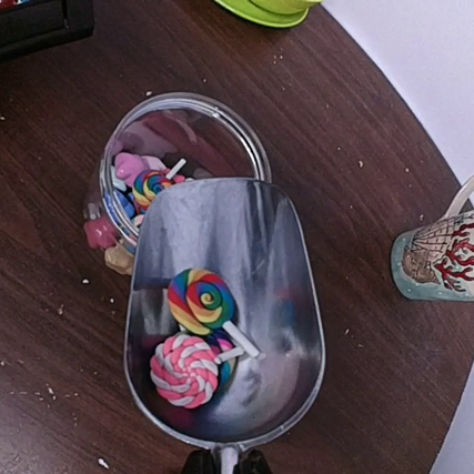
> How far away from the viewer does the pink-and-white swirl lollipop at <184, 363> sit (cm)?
Estimated at 10.8 cm.
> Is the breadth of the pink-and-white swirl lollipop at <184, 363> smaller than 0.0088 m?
no
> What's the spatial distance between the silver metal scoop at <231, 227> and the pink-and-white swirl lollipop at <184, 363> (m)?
It's about 0.050 m.
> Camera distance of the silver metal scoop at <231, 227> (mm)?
I'd estimate 131 mm.
